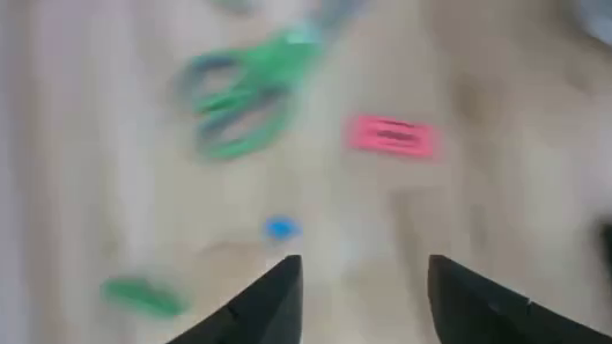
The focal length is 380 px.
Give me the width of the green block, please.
0.7 in
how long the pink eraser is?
2.1 in
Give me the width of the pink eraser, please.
0.9 in
